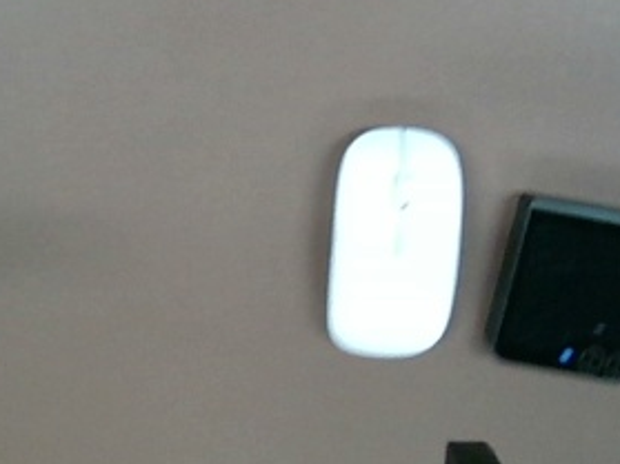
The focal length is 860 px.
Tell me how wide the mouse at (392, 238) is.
5.9 centimetres
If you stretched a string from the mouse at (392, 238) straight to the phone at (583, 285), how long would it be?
9.7 centimetres
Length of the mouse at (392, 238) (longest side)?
11.3 centimetres
